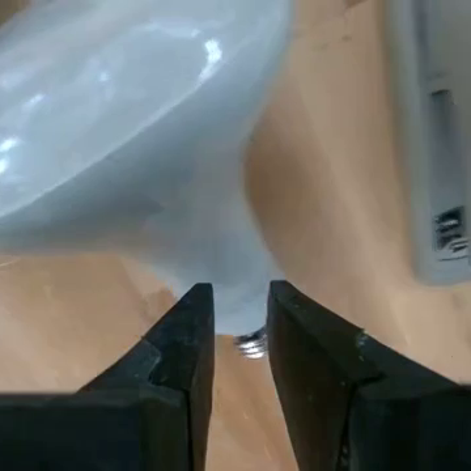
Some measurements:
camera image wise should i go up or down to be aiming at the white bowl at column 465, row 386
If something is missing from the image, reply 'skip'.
skip
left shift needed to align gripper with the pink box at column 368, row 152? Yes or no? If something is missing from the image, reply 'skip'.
skip
Left or right of the gripper: the frosted white lightbulb at column 84, row 131? If something is missing from the image, reply 'skip'.
left
